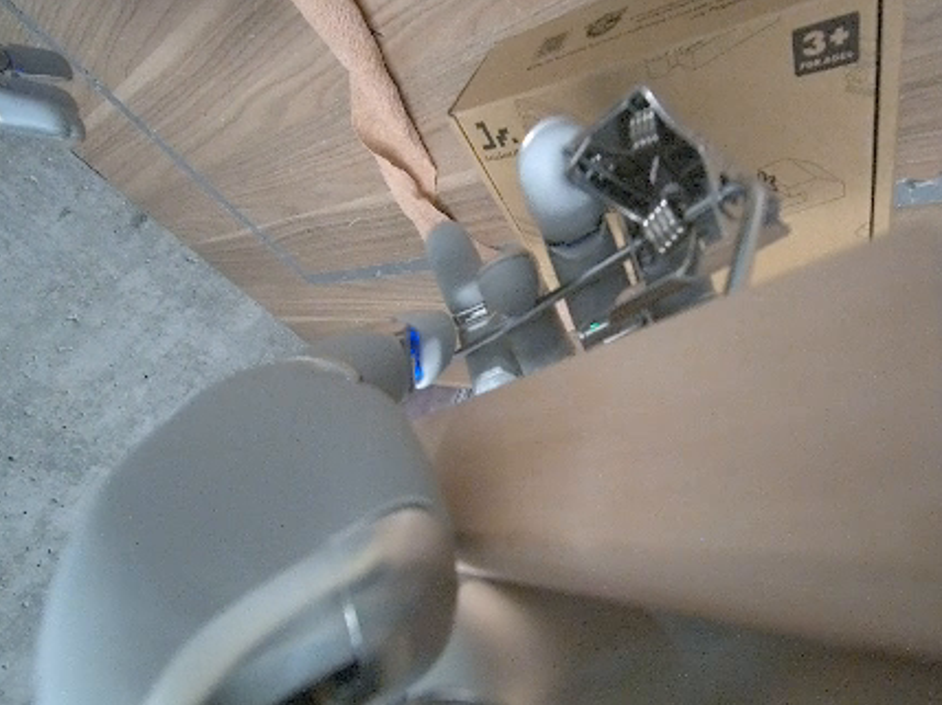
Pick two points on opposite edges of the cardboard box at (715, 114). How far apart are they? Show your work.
Actual span ≈ 20.5 cm
Edge pixels: (453, 114), (892, 114)
Span in the image = 892 - 453 = 439 px
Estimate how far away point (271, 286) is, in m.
0.768
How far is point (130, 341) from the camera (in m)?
0.716
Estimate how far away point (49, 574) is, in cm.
65.3
